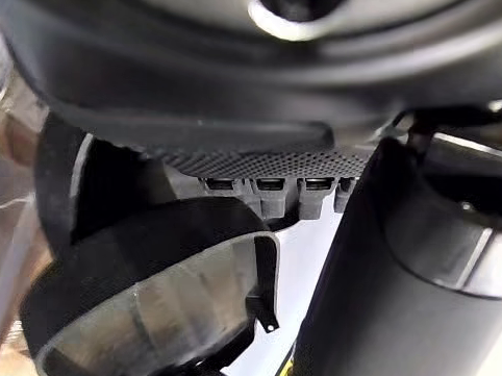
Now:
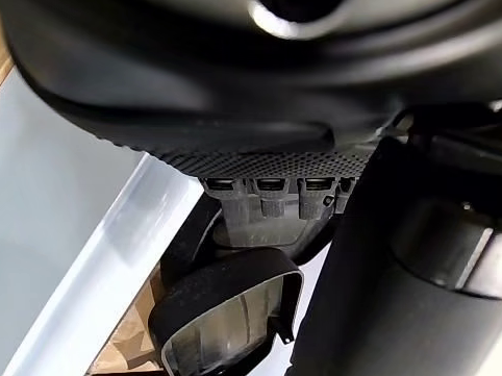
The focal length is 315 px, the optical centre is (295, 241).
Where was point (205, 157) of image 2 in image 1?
on the gripper
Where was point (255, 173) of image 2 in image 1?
on the gripper
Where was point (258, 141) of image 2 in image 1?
on the gripper
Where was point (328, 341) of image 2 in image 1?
on the gripper
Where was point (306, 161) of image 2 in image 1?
on the gripper
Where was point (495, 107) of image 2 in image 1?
on the gripper
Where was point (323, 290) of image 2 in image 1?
on the gripper
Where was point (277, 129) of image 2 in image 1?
on the gripper
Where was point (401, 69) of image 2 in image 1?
on the gripper
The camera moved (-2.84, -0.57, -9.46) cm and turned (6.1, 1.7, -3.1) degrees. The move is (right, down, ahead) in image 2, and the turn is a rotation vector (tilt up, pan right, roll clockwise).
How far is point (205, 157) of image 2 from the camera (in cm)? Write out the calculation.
Same point in image 1: it moves with the camera, so can't triangulate
Estimated depth ~ 8.0 cm
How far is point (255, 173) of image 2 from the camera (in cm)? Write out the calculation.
Same point in image 1: it moves with the camera, so can't triangulate
Estimated depth ~ 8.7 cm
